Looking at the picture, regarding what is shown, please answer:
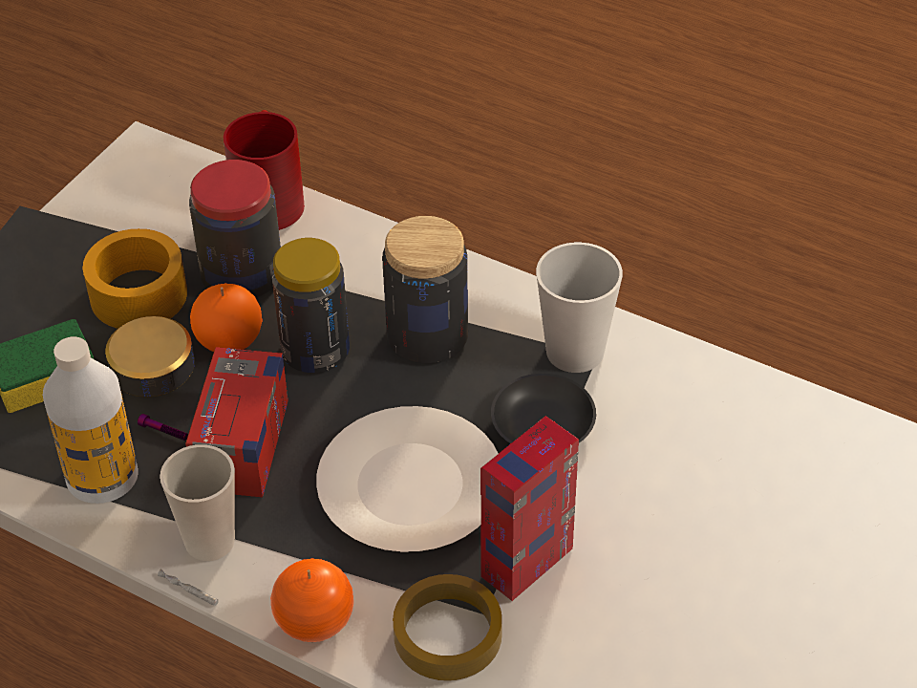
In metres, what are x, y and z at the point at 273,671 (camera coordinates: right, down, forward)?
(-0.260, 0.460, 2.534)

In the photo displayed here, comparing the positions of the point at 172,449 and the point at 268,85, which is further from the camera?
the point at 268,85

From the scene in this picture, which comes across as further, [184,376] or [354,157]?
[354,157]

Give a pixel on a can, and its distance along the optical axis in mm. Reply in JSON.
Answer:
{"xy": [150, 355], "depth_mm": 1777}

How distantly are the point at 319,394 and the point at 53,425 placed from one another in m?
0.278

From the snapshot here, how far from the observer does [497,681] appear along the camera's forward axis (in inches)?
61.29

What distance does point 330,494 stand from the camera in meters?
1.683

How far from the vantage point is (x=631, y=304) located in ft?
9.910

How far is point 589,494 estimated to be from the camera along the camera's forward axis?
1.697 m

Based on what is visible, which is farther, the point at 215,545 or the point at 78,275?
the point at 78,275

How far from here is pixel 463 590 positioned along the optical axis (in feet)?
5.252

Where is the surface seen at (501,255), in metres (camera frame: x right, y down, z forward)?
(0.073, -0.152, 3.105)

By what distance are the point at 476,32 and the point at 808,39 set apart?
2.125 feet

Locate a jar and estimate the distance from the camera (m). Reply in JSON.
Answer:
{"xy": [310, 305], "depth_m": 1.728}

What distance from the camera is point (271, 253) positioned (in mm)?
1850

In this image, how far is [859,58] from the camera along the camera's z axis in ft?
11.373

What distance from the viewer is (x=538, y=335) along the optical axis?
1839 millimetres

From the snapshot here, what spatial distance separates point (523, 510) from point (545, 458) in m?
0.049

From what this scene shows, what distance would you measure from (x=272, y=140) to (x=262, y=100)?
1.477m
